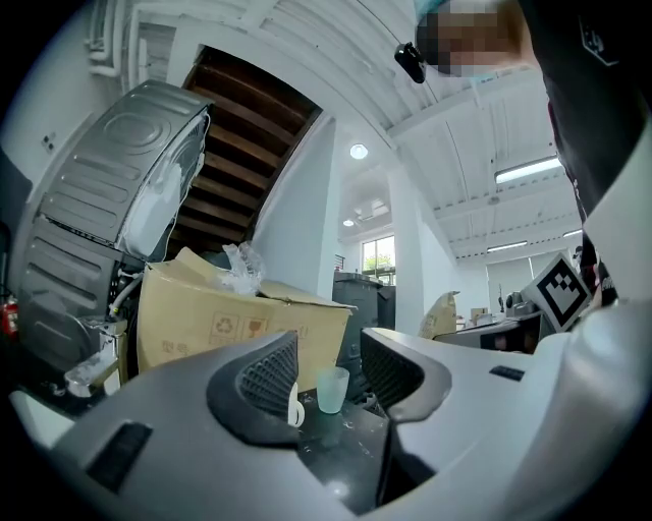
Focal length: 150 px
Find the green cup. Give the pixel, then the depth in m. <331, 390>, 0.29 m
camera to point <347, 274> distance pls 1.00 m
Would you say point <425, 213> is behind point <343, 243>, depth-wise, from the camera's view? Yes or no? no
